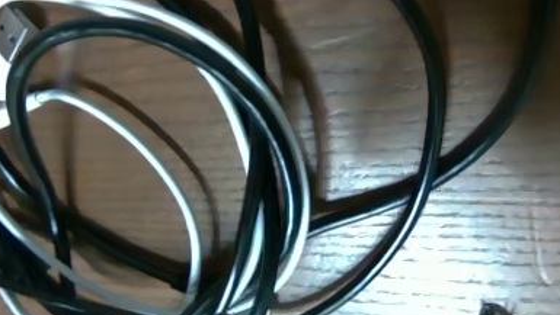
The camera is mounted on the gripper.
how far is the point at (223, 87) from the white plug at pixel (8, 28) in real life
[centimetres] Answer in JSON. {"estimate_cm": 7.2}
The white plug at pixel (8, 28): how much farther than the point at (223, 87) (centimetres)? Answer in JSON. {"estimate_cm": 2.4}
Which one's nearer, the point at (233, 166) or the point at (540, 25)? Answer in JSON. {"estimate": "point at (540, 25)"}
The point at (67, 158) or the point at (218, 63), which one's closer? Answer in JSON. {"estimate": "point at (218, 63)"}
the depth at the point at (149, 177) (centimetres)? Answer in JSON. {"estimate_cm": 15.9}
Where along the depth axis is the point at (169, 18), counting from the camera (centimetres)? Answer in JSON. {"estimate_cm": 12.8}
